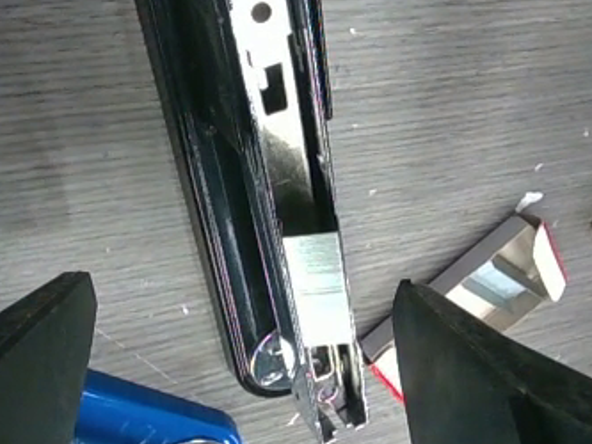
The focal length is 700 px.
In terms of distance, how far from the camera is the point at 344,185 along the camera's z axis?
0.628 ft

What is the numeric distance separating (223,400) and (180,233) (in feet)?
0.226

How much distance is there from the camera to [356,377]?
181 millimetres

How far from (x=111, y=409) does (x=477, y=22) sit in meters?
0.141

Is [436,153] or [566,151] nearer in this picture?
[436,153]

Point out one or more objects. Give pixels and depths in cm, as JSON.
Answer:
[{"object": "opened black stapler", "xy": [269, 157], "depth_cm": 13.6}]

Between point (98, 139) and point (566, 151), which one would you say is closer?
point (98, 139)

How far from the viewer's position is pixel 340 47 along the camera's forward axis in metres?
0.167

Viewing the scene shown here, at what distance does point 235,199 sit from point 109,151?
3.0 cm

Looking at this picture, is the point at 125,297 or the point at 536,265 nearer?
the point at 125,297

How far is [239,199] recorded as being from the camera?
0.515ft

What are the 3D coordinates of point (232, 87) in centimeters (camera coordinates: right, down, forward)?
(-1.2, -2.5, 13.1)

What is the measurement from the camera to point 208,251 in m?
0.174

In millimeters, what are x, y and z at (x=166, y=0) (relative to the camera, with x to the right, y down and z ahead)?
(-25, -42, 129)

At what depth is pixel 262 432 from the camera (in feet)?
0.779

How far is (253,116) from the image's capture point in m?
0.130

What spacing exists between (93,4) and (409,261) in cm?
12.7

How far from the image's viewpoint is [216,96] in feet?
0.454
